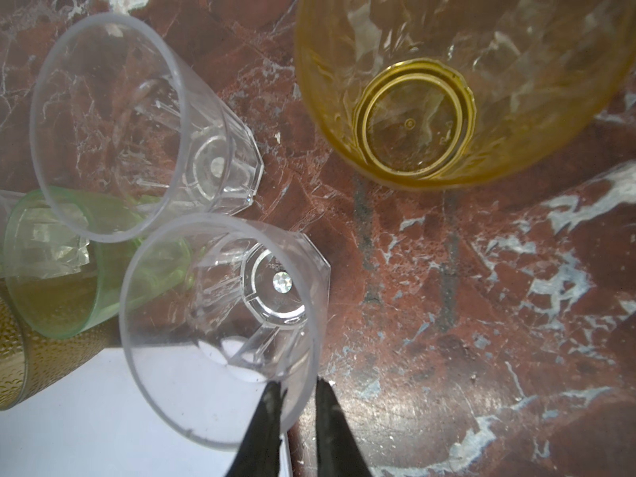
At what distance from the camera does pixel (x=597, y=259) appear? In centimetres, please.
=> 14.9 cm
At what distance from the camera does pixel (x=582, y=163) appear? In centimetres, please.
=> 14.8 cm
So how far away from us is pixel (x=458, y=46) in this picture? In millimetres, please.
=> 155 mm
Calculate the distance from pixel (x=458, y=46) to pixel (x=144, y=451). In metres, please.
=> 0.356 m
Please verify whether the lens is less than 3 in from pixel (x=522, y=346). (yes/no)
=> No
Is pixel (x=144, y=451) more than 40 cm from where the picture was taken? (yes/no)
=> No
